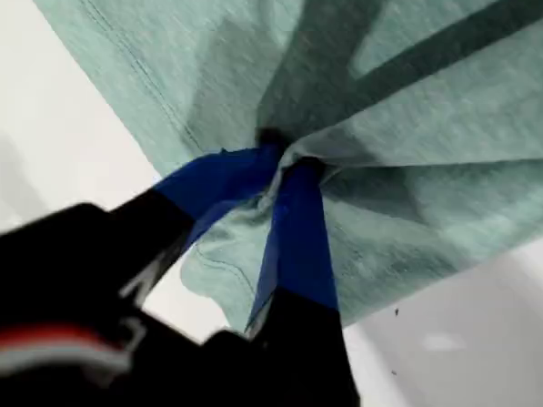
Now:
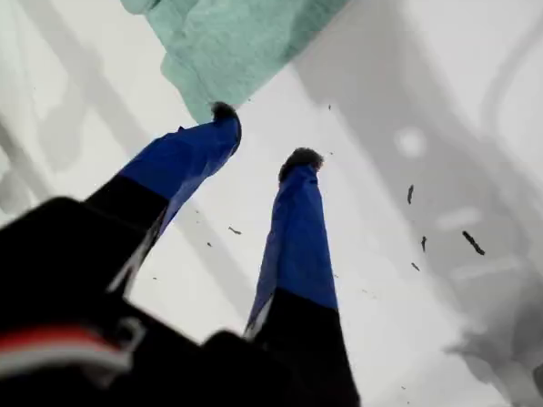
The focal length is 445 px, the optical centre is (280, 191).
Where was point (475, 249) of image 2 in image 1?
out of view
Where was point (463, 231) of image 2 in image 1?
out of view
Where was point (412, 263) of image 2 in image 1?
out of view
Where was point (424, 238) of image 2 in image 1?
out of view
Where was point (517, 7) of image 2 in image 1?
out of view
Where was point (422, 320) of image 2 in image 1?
out of view
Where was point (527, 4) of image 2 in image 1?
out of view
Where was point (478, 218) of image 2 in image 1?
out of view
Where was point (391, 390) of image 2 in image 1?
out of view
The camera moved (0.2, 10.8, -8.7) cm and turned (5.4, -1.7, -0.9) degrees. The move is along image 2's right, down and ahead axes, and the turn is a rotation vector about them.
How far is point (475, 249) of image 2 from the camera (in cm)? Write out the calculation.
In image 1: out of view, so can't triangulate
Depth ≈ 24.0 cm
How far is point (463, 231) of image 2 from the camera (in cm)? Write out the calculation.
In image 1: out of view, so can't triangulate
Depth ≈ 23.9 cm
